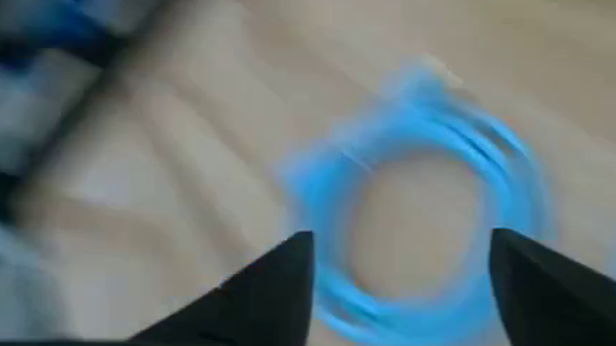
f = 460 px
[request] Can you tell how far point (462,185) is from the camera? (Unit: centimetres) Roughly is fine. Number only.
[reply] 24
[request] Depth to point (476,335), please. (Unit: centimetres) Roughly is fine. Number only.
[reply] 21
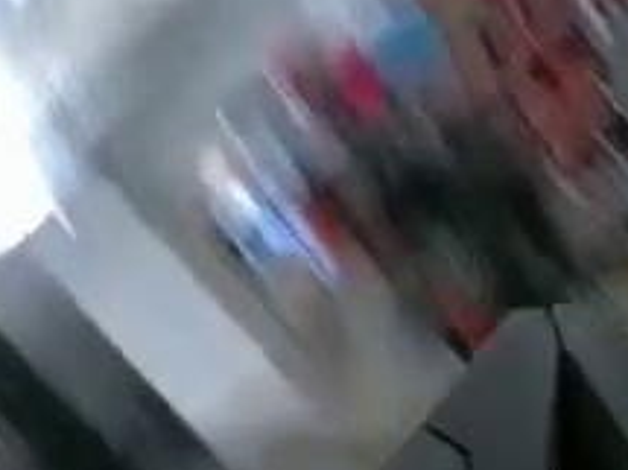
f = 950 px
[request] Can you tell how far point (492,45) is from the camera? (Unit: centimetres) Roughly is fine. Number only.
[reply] 235
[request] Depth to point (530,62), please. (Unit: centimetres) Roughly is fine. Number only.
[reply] 233
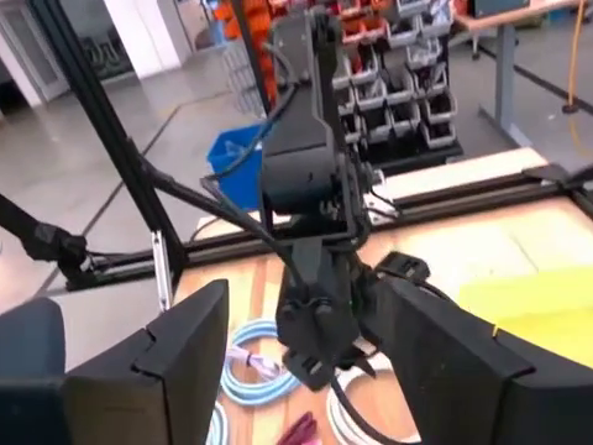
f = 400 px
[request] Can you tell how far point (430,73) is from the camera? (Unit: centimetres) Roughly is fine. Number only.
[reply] 216
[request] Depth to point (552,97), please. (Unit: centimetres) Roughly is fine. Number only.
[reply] 285
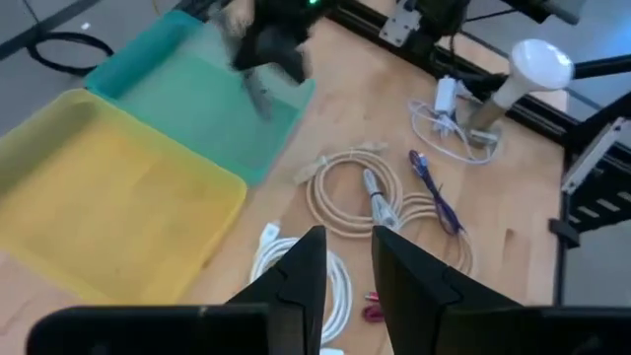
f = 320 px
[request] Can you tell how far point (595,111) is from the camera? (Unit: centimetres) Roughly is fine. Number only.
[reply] 61
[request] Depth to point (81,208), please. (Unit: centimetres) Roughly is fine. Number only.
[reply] 38
